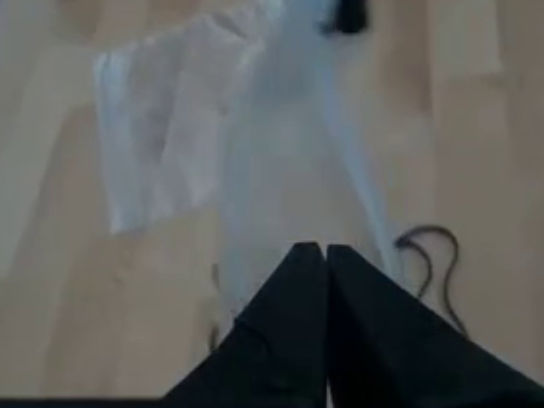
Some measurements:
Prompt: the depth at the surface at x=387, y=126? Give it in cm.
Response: 37.9 cm.

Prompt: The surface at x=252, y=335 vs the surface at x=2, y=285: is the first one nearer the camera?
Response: Yes.

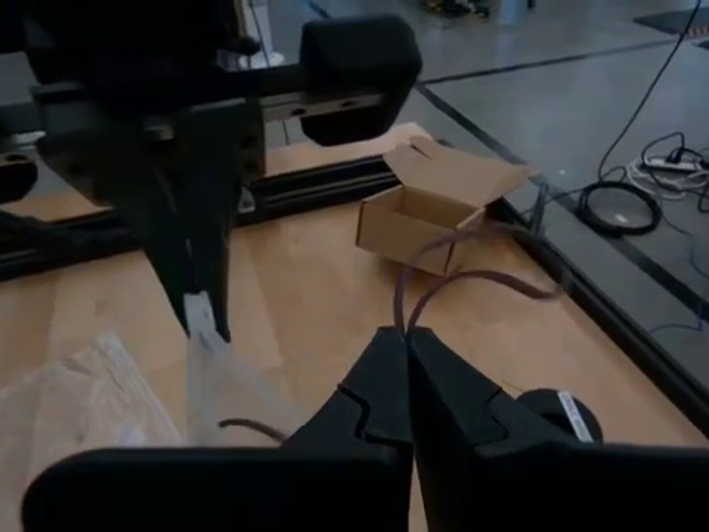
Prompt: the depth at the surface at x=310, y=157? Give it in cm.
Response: 71.9 cm.

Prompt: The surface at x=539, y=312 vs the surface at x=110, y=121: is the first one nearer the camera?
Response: No.

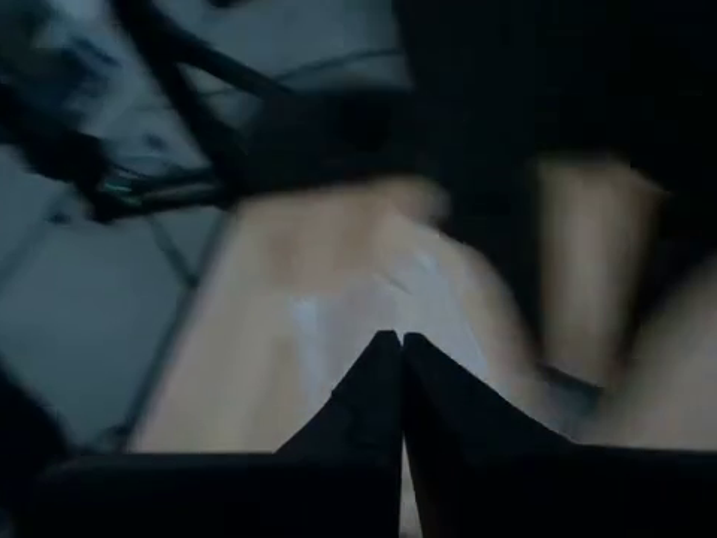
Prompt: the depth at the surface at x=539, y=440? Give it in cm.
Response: 6.1 cm.

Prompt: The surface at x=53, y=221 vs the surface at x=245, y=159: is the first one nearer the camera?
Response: No.

